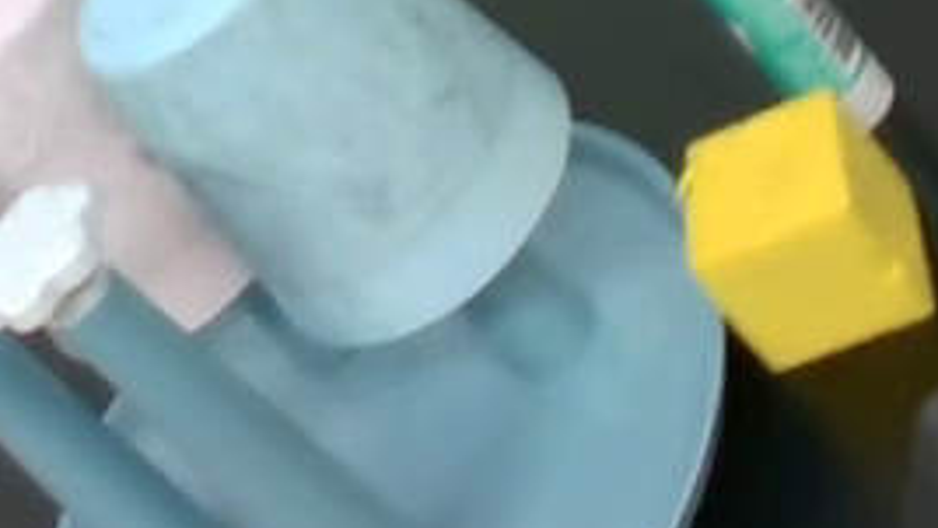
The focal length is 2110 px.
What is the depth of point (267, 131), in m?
0.359
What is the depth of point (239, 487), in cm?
36.2
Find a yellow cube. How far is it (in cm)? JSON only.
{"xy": [806, 250], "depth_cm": 35.9}
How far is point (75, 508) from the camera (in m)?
0.402
